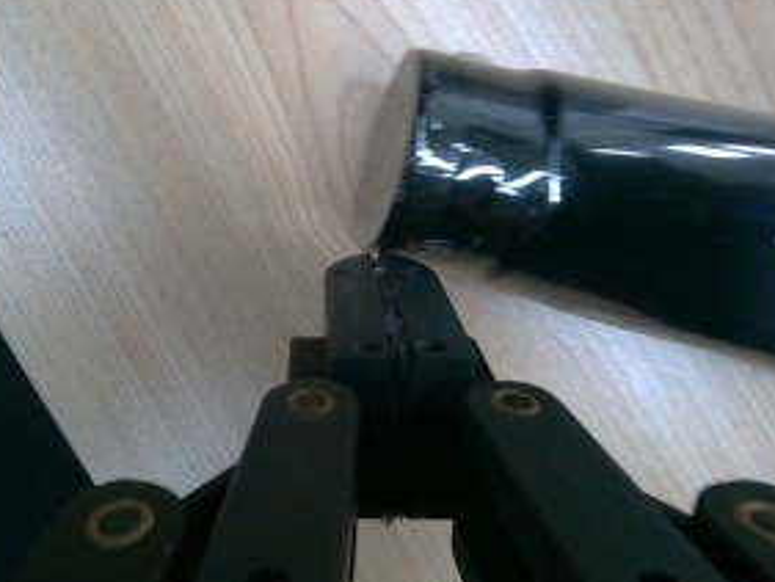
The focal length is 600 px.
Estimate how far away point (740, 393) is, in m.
0.138
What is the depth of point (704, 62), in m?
0.128
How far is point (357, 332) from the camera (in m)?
0.082
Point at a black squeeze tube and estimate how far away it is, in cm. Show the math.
Position in the image: (712, 213)
Endpoints: (630, 305), (689, 101)
Size in the image = √((689 − 630)² + (305 − 101)²) = 212 px
Physical size ≈ 3.7 cm
Distance = focal length × physical size ÷ size in the image = 600 × 3.7 ÷ 212 = 10.5 cm
